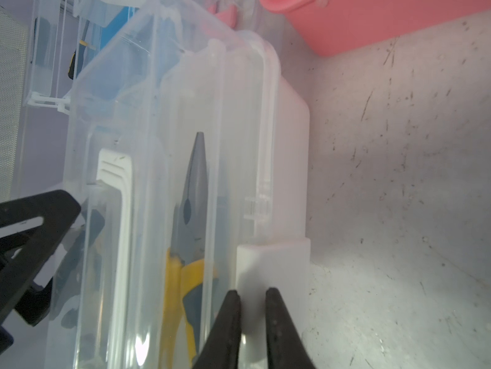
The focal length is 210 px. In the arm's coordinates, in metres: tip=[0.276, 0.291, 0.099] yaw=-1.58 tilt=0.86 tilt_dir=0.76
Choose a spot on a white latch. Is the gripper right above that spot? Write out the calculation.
White latch: at (274, 264)
Going straight down, the gripper lands at: (322, 265)
Gap right in the picture ≈ 0.009 m (measured parallel to the ground, though from here the point appears left of the landing spot)
Gap up in the picture ≈ 0.016 m
Picture right, in the arm's axes = (cos(yaw), sin(yaw)) = (cos(-1.58), sin(-1.58)) = (-0.009, -1.000)
Picture up, in the arm's axes = (-sin(yaw), cos(yaw)) = (1.000, -0.009)
Move = gap right × picture right + gap up × picture up = 0.009 × (-0.009, -1.000) + 0.016 × (1.000, -0.009) = (0.016, -0.009) m
Goal = tip + move = (0.276, 0.291) + (0.016, -0.009) = (0.292, 0.282) m
Distance to move = √(0.016² + (-0.009)²) = 0.018 m
Lined up (within 0.02 m)? 0.018 < 0.02, so yes
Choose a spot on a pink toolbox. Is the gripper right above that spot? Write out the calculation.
Pink toolbox: at (359, 25)
Going straight down, the gripper lands at: (322, 265)
Gap right in the picture ≈ 0.040 m
Gap up in the picture ≈ 0.147 m
Picture right, in the arm's axes = (cos(yaw), sin(yaw)) = (cos(-1.58), sin(-1.58)) = (-0.009, -1.000)
Picture up, in the arm's axes = (-sin(yaw), cos(yaw)) = (1.000, -0.009)
Move = gap right × picture right + gap up × picture up = 0.040 × (-0.009, -1.000) + 0.147 × (1.000, -0.009) = (0.147, -0.041) m
Goal = tip + move = (0.276, 0.291) + (0.147, -0.041) = (0.423, 0.250) m
Distance to move = √(0.147² + (-0.041)²) = 0.153 m
Lined up (within 0.02 m)? 0.153 ≥ 0.02, so no
